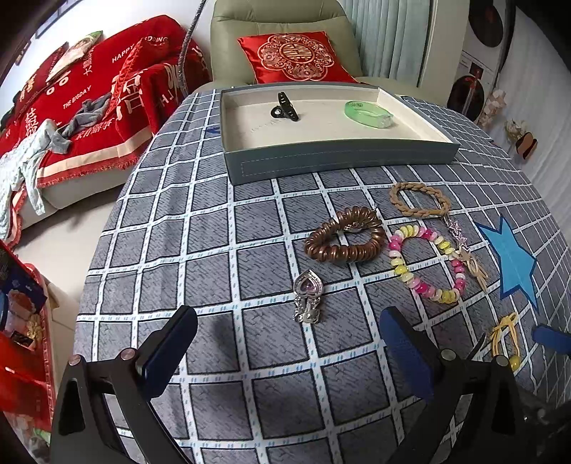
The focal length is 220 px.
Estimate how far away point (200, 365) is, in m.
0.107
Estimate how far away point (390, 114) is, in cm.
26.5
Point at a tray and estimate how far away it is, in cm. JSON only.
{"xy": [260, 137], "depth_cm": 23.1}
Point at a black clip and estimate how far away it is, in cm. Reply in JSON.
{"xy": [284, 110], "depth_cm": 24.8}
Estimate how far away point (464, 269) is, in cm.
13.3
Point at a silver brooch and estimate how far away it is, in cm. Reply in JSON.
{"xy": [308, 286], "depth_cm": 13.3}
